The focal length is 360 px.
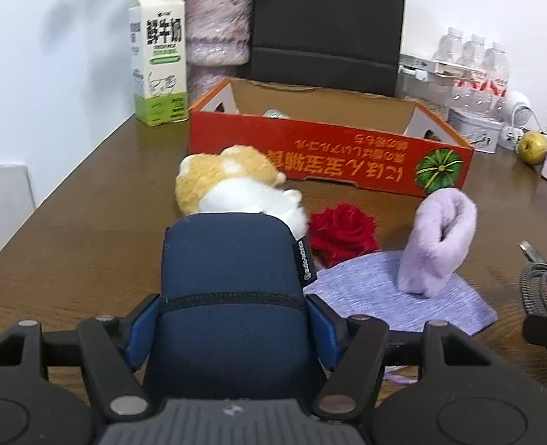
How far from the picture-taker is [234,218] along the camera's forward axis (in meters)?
0.172

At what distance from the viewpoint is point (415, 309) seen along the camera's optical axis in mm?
231

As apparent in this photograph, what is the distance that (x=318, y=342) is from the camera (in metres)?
0.122

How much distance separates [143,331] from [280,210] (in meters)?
0.157

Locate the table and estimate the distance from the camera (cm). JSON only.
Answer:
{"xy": [84, 206], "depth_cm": 31.4}

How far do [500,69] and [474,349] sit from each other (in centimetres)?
78.3

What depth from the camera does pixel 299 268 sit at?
0.542 feet

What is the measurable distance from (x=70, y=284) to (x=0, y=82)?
0.732 meters

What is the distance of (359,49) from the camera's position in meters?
0.531

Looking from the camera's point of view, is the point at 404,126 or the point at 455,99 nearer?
the point at 404,126

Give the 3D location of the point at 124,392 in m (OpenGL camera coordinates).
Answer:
(-0.029, -0.035, -0.061)

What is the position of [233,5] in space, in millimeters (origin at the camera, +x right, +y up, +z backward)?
(-55, 342, -486)

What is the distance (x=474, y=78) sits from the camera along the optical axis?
23.94 inches

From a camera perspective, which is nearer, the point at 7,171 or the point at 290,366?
the point at 290,366

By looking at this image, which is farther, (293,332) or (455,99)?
(455,99)

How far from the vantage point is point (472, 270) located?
0.283m

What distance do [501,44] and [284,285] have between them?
2.683ft

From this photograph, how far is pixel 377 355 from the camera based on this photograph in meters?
0.083
